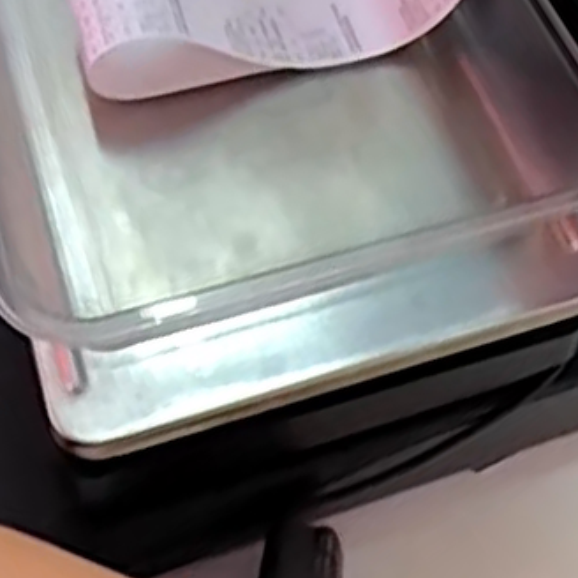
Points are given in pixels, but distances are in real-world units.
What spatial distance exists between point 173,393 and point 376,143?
15.5 cm

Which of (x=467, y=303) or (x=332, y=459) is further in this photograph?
(x=332, y=459)

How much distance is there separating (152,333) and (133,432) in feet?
0.134

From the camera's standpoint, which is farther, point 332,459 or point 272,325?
point 332,459

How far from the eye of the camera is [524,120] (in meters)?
0.487

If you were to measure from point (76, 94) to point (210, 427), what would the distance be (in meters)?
0.174

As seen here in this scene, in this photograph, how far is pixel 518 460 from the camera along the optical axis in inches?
24.07

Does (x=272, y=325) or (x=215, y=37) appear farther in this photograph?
(x=215, y=37)

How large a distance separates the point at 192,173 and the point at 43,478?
0.500 ft

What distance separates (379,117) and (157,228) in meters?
0.122

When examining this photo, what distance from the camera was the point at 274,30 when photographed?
524 millimetres

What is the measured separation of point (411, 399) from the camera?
493mm

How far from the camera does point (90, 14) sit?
48.0cm

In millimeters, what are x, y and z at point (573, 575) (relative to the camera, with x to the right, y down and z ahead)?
(163, 163, 603)

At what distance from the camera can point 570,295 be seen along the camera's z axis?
0.470 m

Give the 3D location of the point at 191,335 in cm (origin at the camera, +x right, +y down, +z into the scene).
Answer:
(-4.1, 1.9, 44.9)

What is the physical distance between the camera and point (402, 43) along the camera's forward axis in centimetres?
52.3

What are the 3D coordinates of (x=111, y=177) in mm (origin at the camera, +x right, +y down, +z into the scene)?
(-81, -52, 487)

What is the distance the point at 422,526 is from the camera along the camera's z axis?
60.8 cm

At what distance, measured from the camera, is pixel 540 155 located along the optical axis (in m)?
0.477

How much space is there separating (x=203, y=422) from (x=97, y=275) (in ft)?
0.257
